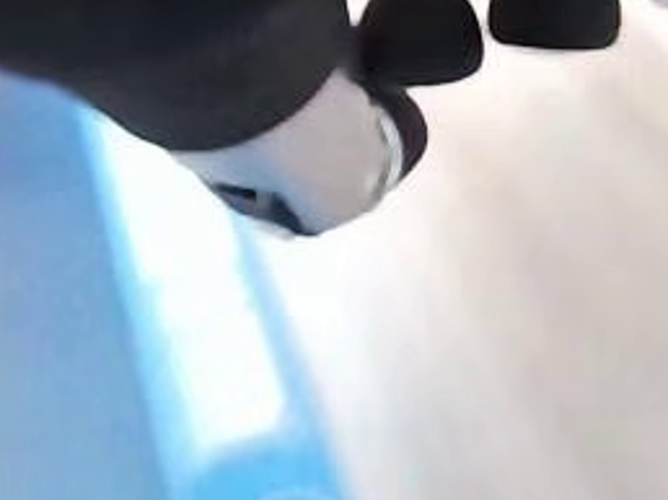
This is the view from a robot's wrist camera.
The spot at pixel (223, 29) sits 6.7 cm from the camera.
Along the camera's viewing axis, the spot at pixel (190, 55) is 6.8 cm out.
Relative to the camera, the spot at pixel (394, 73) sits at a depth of 13.3 cm.
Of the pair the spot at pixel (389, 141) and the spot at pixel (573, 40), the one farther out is the spot at pixel (573, 40).
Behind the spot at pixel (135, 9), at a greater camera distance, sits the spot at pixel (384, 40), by 6.9 cm.
